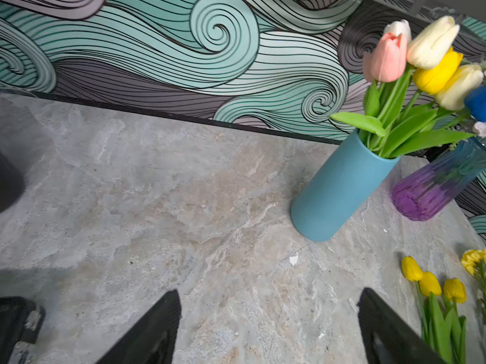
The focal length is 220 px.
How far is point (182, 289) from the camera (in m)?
0.329
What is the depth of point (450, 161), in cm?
46.9
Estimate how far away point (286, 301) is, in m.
0.360
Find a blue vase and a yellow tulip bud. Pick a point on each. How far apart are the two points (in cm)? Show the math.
Blue vase: pixel (353, 172), depth ~ 31.1 cm
Yellow tulip bud: pixel (410, 268), depth ~ 44.3 cm
Gap across the image ~ 24.5 cm
Depth gap = 44.3 - 31.1 = 13.2 cm
Distance = sqrt(gap across the image**2 + depth gap**2) = sqrt(24.5**2 + 13.2**2) = 27.8 cm
